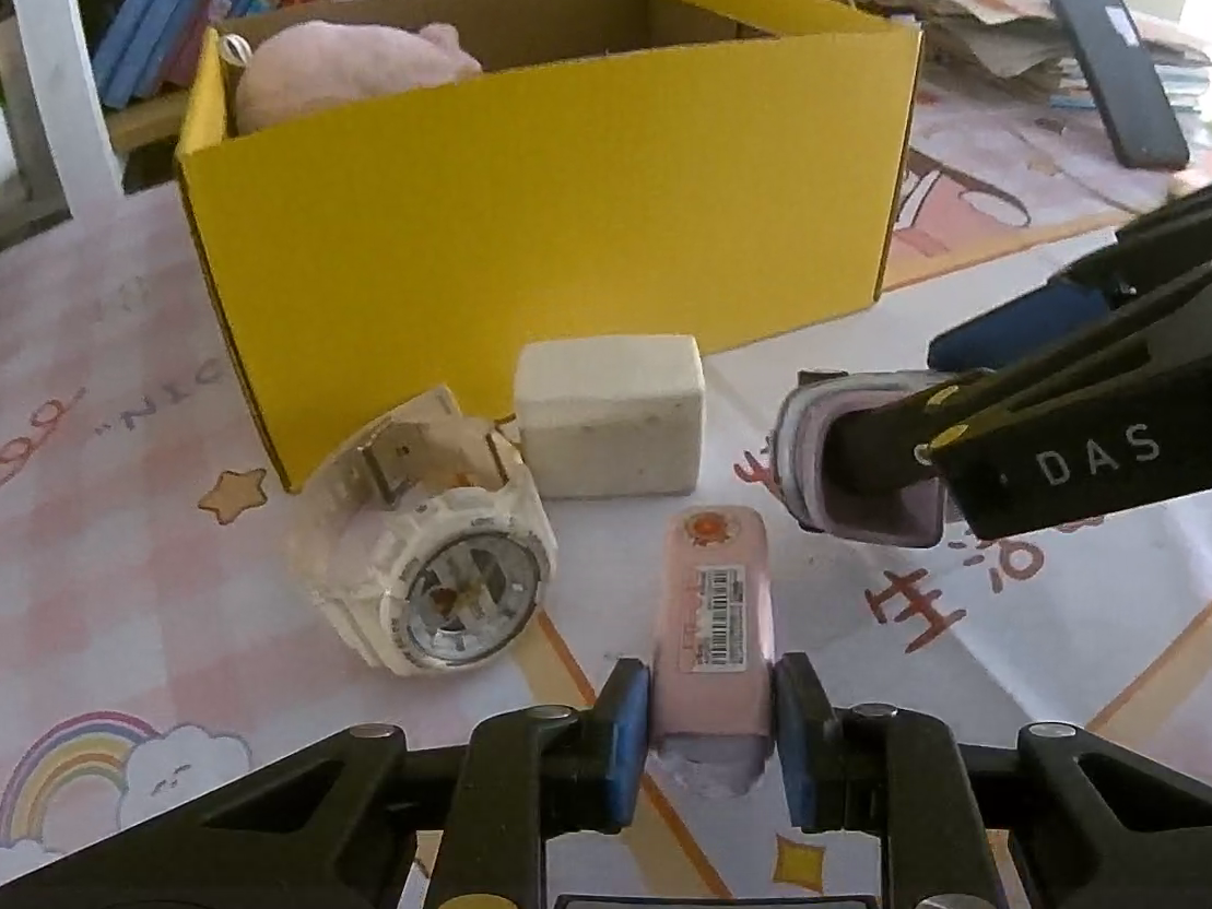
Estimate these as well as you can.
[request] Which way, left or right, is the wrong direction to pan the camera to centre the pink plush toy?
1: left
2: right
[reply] 2: right
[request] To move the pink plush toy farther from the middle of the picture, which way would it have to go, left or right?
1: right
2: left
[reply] 2: left
